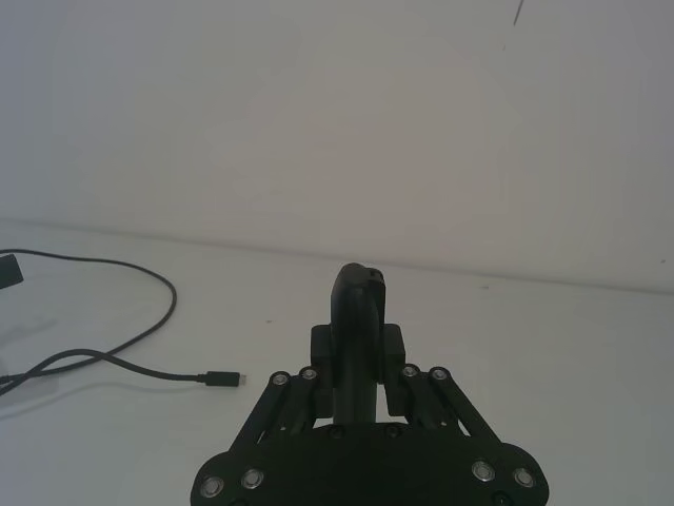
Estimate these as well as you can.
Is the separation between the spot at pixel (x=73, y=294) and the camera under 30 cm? Nope
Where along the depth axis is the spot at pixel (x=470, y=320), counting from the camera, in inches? 20.4 in, roughly.
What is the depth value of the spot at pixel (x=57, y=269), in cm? 59.6 cm.
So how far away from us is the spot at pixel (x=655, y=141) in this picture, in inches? That's 19.7 in.
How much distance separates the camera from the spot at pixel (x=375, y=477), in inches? Maybe 3.9 in.
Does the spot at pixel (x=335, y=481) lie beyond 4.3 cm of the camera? Yep
